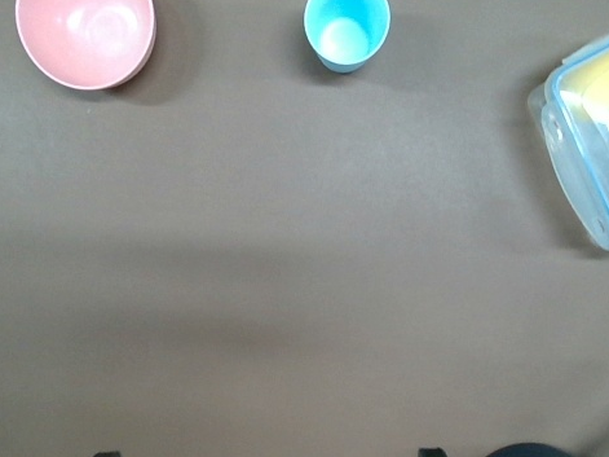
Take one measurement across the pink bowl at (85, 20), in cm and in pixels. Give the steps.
True span ≈ 13.0 cm
Edge pixels: (17, 25), (154, 25)
Span in the image = 154 − 17 = 137 px
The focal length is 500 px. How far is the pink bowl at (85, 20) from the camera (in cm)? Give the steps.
Depth = focal length × true span / span in the image = 500 × 13.0 / 137 = 47.4 cm
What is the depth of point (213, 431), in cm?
59.8
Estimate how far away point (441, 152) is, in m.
0.537
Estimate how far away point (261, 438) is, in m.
0.597
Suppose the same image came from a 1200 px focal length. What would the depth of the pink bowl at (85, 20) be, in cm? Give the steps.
Depth = focal length × true span / span in the image = 1200 × 13.0 / 137 = 113.9 cm
